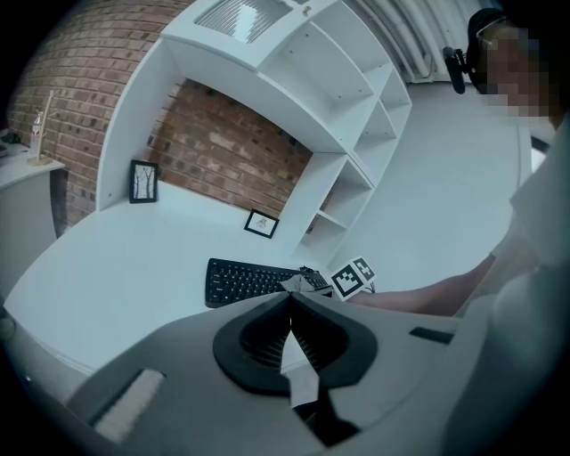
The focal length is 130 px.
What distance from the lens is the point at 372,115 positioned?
1.623 ft

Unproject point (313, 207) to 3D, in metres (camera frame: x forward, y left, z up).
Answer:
(0.539, -0.105, 0.080)

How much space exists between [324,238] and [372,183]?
0.40 m

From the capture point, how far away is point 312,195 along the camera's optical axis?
0.56 metres

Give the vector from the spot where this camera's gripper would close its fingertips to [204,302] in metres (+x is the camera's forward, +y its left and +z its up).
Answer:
(0.118, 0.177, -0.101)

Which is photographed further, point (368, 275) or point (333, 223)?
point (333, 223)

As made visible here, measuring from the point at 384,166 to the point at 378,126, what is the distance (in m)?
0.23

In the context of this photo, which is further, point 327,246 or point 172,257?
point 327,246

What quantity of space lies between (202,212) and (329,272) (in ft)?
2.31

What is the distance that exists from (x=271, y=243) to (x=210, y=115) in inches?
26.15

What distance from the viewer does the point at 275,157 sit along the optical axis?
65.1 centimetres

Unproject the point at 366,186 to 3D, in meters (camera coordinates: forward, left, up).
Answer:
(0.624, -0.410, 0.208)

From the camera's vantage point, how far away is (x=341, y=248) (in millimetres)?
776

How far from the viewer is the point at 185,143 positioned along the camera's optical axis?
17.84 inches

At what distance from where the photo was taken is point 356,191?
68.6 cm

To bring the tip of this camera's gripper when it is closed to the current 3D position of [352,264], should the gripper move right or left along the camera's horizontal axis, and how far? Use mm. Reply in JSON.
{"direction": "right", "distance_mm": 127}

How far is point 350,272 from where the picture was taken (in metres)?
0.26

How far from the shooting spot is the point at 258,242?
60.2 centimetres

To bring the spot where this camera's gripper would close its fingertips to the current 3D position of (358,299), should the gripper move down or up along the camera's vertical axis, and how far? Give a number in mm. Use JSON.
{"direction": "down", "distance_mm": 104}

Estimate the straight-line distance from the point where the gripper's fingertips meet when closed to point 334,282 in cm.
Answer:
19.9

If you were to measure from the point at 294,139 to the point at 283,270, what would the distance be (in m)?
0.65

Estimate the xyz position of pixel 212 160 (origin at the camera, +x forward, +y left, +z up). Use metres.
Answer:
(0.538, 0.345, 0.305)

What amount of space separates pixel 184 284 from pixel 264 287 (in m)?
0.19

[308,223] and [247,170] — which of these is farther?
[247,170]

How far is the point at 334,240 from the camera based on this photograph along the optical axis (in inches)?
28.55
